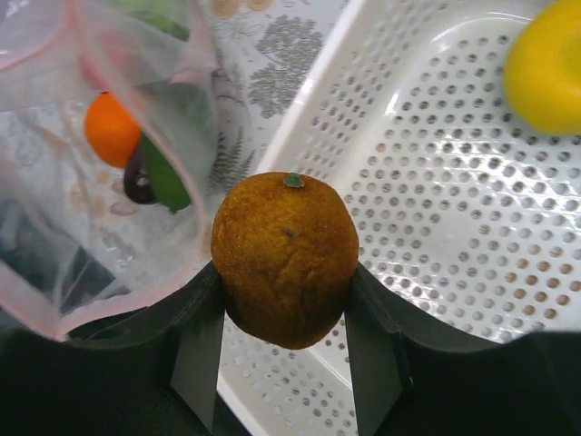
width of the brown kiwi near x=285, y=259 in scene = 5 centimetres
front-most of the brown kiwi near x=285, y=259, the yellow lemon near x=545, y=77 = the brown kiwi
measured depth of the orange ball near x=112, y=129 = 31 centimetres
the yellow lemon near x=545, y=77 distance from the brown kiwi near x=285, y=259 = 18 centimetres
